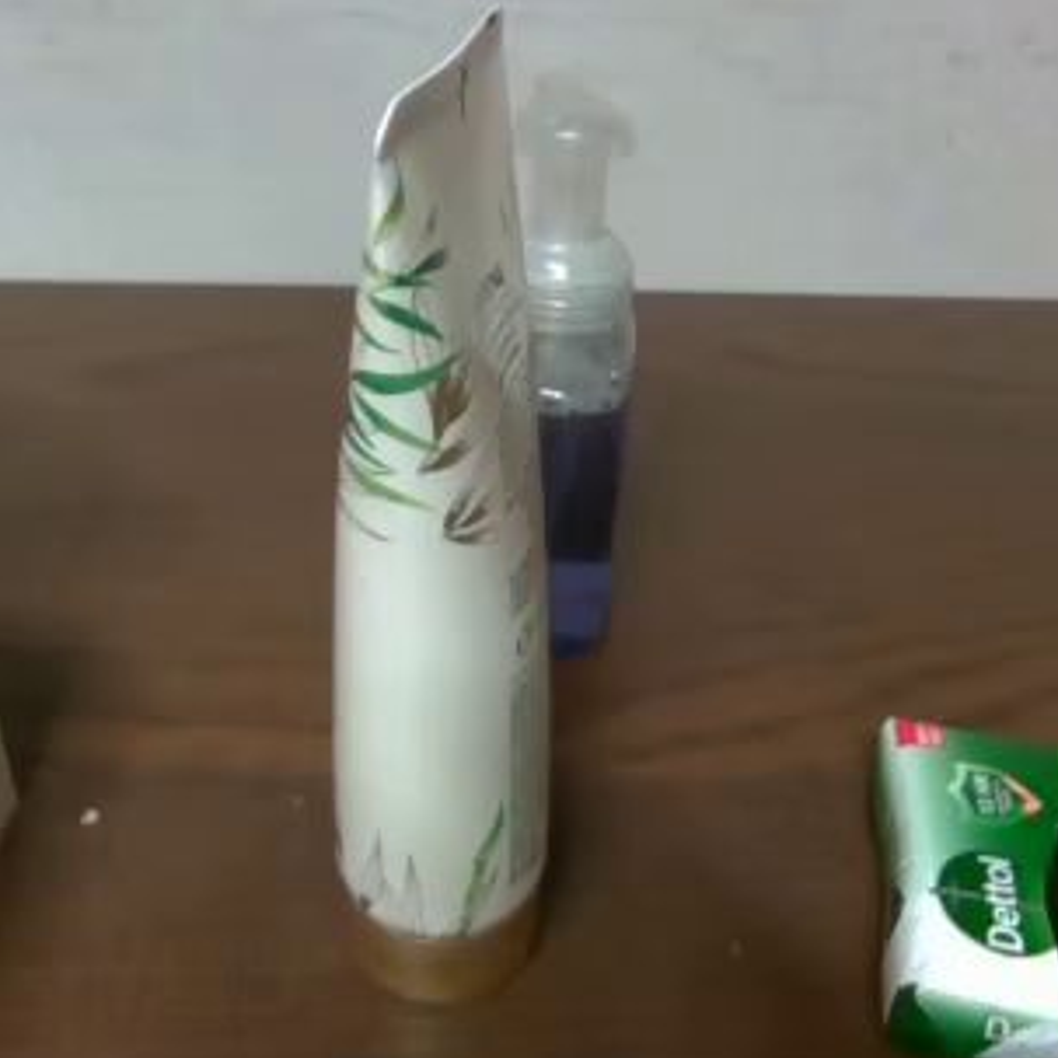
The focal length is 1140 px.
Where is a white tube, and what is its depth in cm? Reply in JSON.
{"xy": [441, 522], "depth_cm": 19.9}
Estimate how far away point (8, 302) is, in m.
0.576
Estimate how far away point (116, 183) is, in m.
0.574
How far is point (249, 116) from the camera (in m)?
0.560
